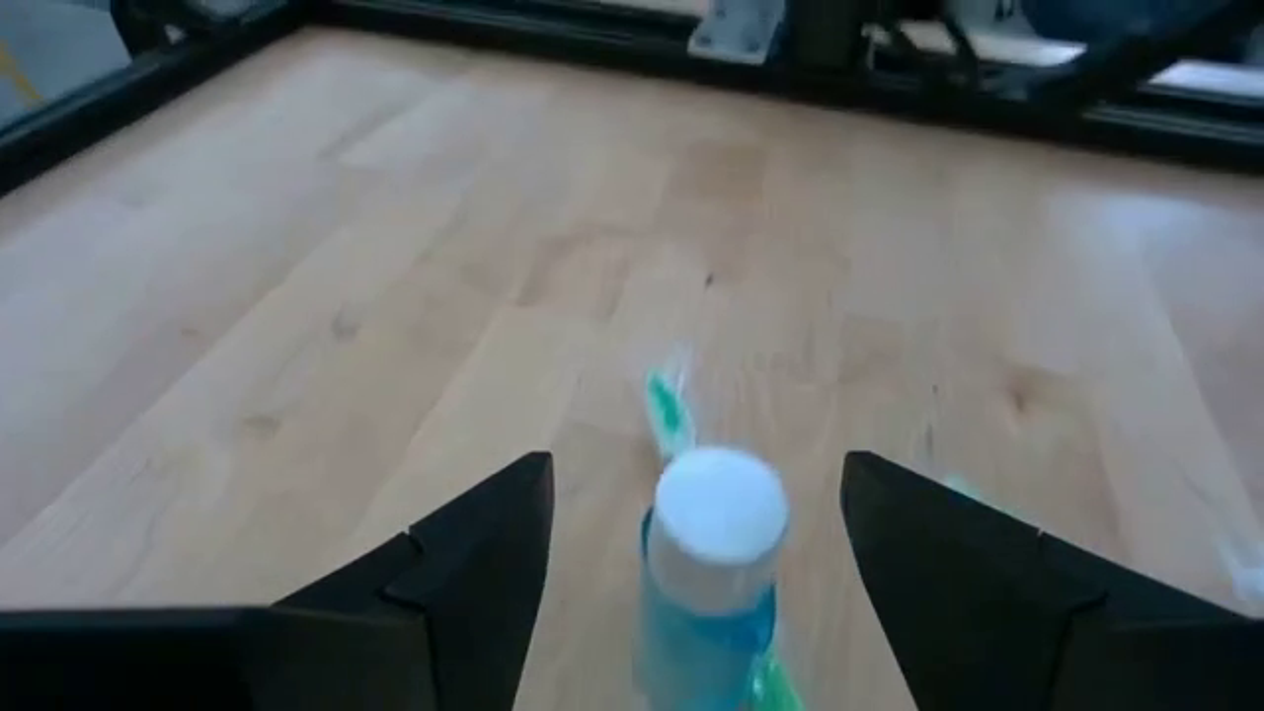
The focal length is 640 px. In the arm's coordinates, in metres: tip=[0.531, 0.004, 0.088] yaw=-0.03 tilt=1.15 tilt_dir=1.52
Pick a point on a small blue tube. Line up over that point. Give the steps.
Small blue tube: pixel (713, 573)
Where the gripper would land: (696, 473)
Offset right in the image ≈ 0.002 m
Offset up in the image ≈ -0.017 m
Image right, in the arm's axes = (cos(yaw), sin(yaw)) = (cos(-0.03), sin(-0.03)) = (1.000, -0.030)
Image up, in the arm's axes = (-sin(yaw), cos(yaw)) = (0.030, 1.000)
Move = offset right · image right + offset up · image up = 0.002 · (1.000, -0.030) + (-0.017) · (0.030, 1.000) = (0.001, -0.017) m
Goal = tip + move = (0.531, 0.004) + (0.001, -0.017) = (0.532, -0.013) m
Distance to move = √(0.001² + (-0.017)²) = 0.017 m
Lined up to begin with (within 0.02 m)? 0.017 < 0.02, so yes
